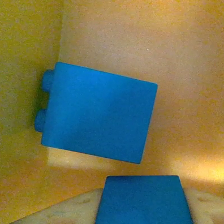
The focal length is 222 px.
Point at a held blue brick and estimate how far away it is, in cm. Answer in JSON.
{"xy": [145, 212], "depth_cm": 7.3}
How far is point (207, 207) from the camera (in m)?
0.072
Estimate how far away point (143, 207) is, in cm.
7.5
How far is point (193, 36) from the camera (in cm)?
11.2
